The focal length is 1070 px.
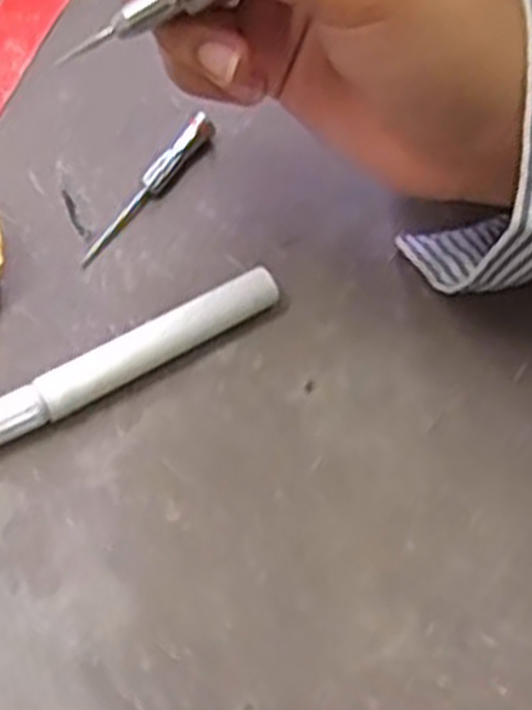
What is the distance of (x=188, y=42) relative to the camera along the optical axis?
24.8 cm

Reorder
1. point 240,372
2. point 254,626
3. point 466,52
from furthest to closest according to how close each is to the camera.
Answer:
point 240,372 > point 254,626 > point 466,52

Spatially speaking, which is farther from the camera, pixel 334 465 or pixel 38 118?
pixel 38 118

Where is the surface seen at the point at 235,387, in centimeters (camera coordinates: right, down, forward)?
(-0.9, 0.9, 29.4)

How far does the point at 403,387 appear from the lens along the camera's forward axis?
297 millimetres

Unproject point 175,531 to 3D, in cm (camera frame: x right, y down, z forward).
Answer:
(-2.3, 4.5, 27.4)

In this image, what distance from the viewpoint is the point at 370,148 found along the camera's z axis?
27.5cm

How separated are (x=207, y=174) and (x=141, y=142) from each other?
23 millimetres

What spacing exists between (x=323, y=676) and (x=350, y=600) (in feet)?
0.064

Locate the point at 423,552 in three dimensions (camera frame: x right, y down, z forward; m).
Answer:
(0.039, 0.050, 0.281)

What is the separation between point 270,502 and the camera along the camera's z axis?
28.0 centimetres

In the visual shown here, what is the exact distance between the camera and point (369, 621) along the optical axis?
0.272 m

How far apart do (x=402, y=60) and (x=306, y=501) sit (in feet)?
0.374

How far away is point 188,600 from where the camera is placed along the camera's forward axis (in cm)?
26.7

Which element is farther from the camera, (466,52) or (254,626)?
(254,626)

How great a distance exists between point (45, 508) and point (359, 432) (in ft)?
0.280

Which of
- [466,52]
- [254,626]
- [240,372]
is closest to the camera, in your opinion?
[466,52]

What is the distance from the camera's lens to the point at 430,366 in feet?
0.991

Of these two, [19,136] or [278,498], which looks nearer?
[278,498]

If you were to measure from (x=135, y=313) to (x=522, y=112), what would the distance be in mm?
116

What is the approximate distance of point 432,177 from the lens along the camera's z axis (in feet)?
0.903

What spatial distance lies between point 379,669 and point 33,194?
16.2 cm

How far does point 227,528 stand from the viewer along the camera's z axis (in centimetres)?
27.6
